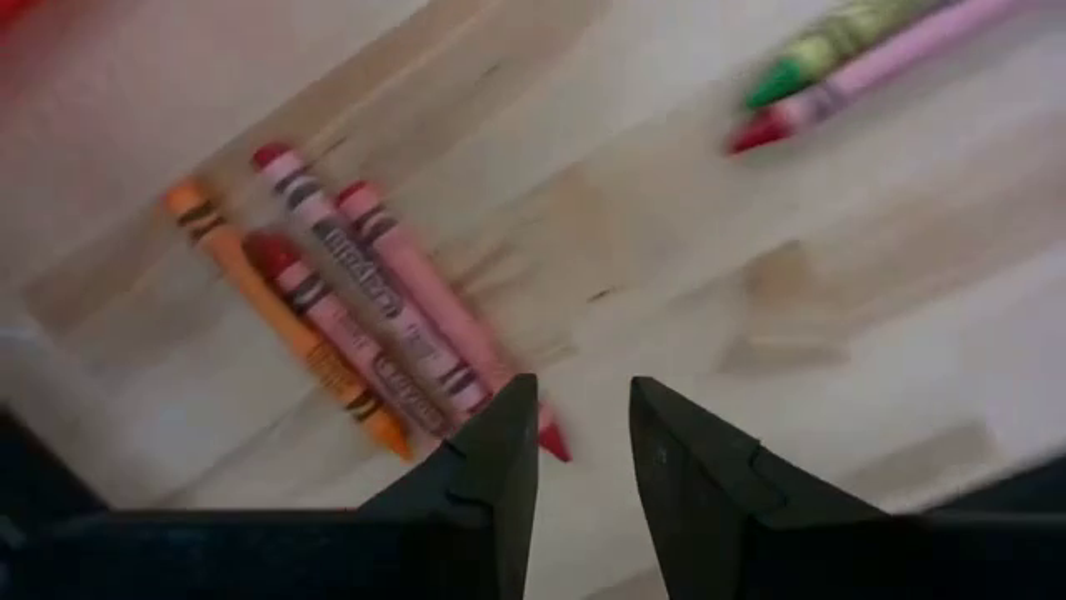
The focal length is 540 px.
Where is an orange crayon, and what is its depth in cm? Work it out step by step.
Location: (217, 235)
Opposite edges: (172, 188), (410, 452)
Apparent size = √((410 − 172)² + (452 − 188)²) = 355 px
Physical size ≈ 9.0 cm
Depth = focal length × physical size / apparent size = 540 × 9.0 / 355 = 13.7 cm
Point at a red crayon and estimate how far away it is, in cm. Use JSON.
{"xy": [383, 234], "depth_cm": 13.2}
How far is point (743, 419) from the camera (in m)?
0.15
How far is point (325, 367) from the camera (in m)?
0.14
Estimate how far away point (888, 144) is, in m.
0.12
